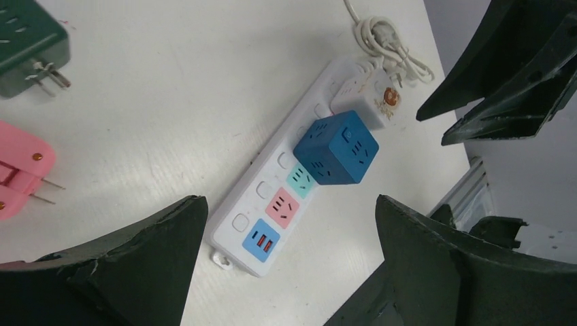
Relative to the gripper, how far over to the left or right is the dark green adapter at (x=27, y=41)?
a. left: 167 millimetres
b. right: 167 millimetres

a. left: 167 millimetres

Tell me how much farther the gripper must advance to line up with the dark green adapter at (x=27, y=41).
a. 193 millimetres
b. 96 millimetres

b. 96 millimetres

